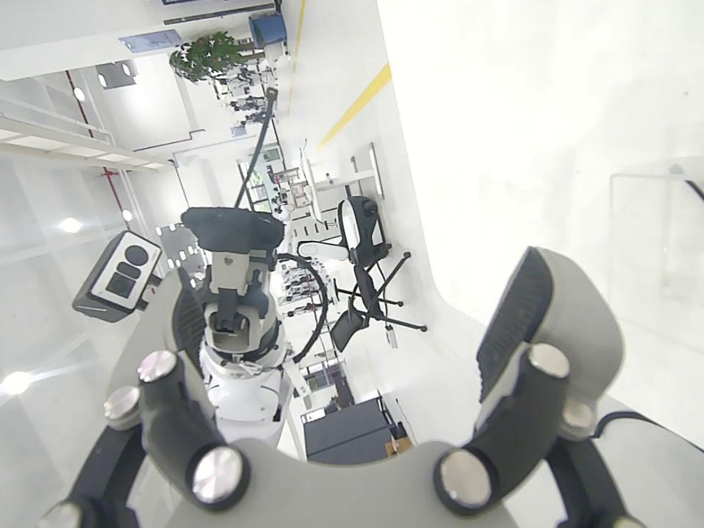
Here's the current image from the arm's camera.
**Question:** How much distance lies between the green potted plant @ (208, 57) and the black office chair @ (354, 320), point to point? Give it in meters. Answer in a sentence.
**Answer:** A straight line from the green potted plant @ (208, 57) to the black office chair @ (354, 320) would be 4.661m long.

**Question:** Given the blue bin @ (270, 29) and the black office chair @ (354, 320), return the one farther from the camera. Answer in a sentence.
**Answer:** Checking the blue bin @ (270, 29) against the black office chair @ (354, 320), the farther from the camera turns out to be the blue bin.

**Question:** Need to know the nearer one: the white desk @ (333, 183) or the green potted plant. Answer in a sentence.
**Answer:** Between the white desk @ (333, 183) and the green potted plant, the one that comes first in depth is the white desk.

